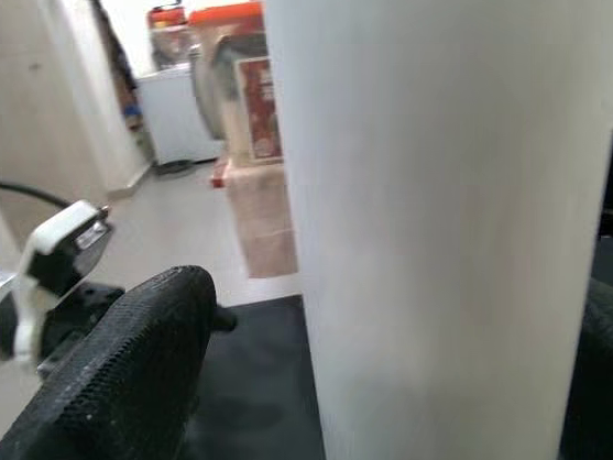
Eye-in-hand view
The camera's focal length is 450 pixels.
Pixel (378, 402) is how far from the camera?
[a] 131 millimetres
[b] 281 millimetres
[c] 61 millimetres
c
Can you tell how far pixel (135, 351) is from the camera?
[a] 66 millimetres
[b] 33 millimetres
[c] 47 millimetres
a
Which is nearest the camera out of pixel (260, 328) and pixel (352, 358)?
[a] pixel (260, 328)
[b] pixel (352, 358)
b
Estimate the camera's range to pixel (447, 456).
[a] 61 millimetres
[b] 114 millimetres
a
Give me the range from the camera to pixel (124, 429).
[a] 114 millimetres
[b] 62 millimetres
b
